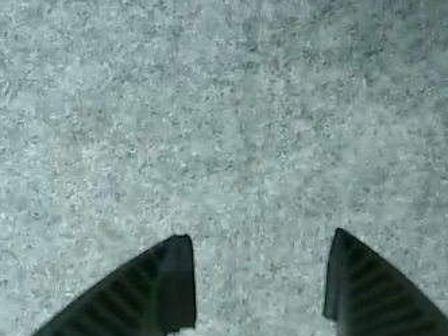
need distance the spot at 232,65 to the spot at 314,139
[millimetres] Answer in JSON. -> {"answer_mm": 41}
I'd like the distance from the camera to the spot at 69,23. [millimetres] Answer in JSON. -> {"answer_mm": 222}
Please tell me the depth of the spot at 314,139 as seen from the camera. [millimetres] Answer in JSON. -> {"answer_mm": 225}
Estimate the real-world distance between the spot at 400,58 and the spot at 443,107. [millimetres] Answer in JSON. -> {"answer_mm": 24}
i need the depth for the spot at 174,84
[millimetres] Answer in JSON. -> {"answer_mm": 224}
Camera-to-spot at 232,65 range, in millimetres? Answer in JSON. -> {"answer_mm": 220}
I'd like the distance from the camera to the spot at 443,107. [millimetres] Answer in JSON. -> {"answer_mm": 218}
